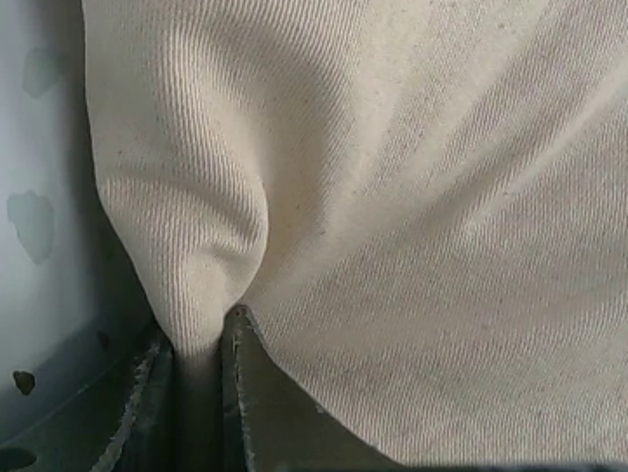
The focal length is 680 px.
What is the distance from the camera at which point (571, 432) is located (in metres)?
0.174

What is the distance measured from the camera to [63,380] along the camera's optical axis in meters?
0.120

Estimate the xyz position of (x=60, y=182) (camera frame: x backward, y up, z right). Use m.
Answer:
(-0.117, 0.010, -0.045)

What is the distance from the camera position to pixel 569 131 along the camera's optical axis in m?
0.157

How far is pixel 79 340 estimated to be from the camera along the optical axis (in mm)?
124

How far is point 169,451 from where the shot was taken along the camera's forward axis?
115mm

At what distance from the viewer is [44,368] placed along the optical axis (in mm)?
114

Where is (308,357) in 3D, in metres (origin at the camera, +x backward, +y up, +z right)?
(-0.154, -0.027, -0.002)

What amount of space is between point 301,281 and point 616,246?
0.076 meters

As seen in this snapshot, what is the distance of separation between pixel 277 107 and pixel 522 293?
0.258 feet

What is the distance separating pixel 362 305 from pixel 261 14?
7.1cm

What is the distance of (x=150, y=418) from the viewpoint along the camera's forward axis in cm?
9.8

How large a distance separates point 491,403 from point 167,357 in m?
0.083

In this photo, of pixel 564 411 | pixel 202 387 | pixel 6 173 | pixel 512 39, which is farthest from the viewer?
pixel 564 411

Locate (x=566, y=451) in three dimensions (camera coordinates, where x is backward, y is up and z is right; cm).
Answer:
(-17.6, -5.3, 6.1)

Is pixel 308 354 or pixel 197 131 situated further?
pixel 308 354

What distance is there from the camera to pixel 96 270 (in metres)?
0.129

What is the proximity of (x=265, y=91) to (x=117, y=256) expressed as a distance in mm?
48

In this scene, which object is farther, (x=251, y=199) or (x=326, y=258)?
(x=326, y=258)

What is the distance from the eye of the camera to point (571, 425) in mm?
174

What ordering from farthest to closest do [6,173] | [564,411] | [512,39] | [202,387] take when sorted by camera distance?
[564,411] → [512,39] → [202,387] → [6,173]

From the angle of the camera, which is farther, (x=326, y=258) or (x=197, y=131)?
(x=326, y=258)
